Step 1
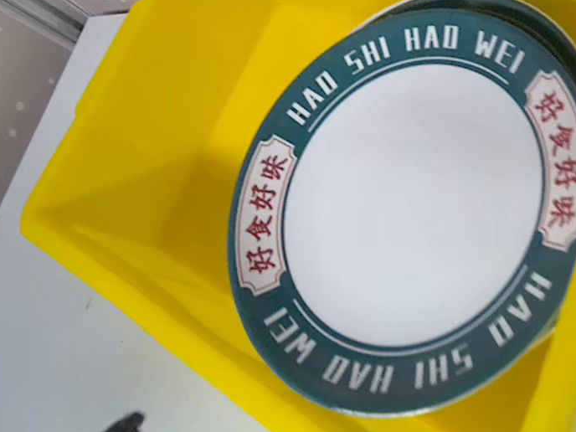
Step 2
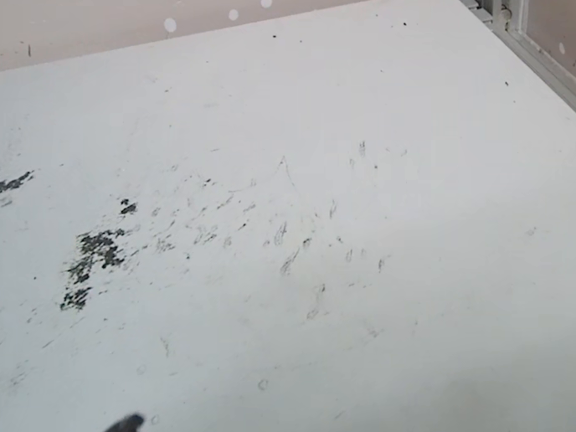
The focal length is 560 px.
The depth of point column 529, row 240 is 10 inches.
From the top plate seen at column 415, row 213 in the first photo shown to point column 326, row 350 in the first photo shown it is 3 inches.
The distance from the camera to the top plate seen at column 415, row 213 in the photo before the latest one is 10 inches.
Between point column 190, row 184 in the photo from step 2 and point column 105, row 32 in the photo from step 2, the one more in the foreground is point column 190, row 184 in the photo from step 2.
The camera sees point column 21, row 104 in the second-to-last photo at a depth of 29 inches.
